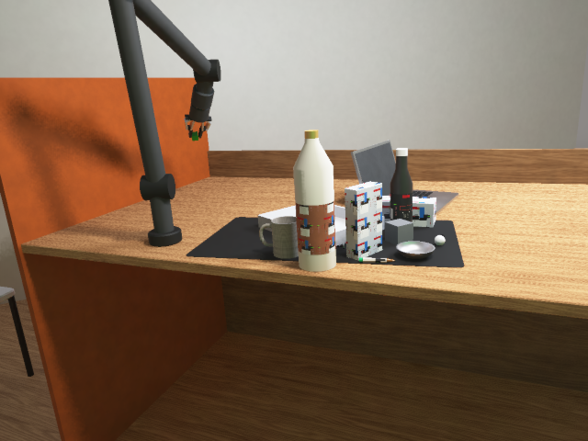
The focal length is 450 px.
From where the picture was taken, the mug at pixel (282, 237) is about 3.6 feet away.
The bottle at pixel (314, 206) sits 3.2 feet from the camera.
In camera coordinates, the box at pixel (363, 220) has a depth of 3.5 feet.
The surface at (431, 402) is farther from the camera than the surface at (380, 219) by 2.5 feet.
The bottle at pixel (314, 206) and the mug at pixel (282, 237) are 0.5 feet apart.
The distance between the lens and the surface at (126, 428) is 6.0 feet.
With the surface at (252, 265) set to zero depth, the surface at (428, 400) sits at 2.7 feet.
